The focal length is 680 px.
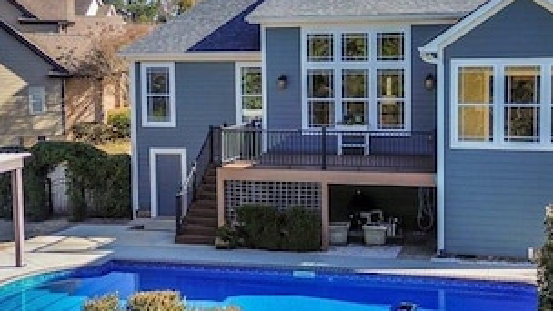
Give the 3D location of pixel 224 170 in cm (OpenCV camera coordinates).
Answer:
(-119, 33, 1599)

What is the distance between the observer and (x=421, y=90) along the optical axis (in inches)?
642

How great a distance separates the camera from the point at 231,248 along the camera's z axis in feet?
51.9

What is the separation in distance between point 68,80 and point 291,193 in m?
16.0

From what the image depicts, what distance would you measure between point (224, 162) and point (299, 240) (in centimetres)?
281

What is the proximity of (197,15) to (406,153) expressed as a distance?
780 centimetres

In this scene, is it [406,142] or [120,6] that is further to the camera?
[120,6]

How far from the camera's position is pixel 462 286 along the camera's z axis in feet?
42.1

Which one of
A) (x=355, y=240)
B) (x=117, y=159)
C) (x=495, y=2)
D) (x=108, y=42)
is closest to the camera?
(x=495, y=2)

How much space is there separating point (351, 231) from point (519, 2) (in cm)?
671

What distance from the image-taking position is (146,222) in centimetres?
1896

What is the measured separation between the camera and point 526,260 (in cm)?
1384

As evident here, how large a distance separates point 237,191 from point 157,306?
346 inches

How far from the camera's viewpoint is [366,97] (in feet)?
55.4

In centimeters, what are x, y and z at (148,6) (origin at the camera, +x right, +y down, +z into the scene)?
(-1117, -1311, 5948)

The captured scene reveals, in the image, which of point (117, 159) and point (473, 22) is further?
point (117, 159)

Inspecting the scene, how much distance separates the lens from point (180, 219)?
17012 mm

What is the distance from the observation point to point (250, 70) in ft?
60.7

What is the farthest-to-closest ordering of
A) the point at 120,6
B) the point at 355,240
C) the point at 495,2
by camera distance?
the point at 120,6
the point at 355,240
the point at 495,2

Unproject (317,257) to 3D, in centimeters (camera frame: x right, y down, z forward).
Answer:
(91, 221, 1484)

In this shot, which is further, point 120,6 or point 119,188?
point 120,6

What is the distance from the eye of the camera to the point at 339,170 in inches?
595

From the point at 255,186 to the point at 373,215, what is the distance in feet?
9.72
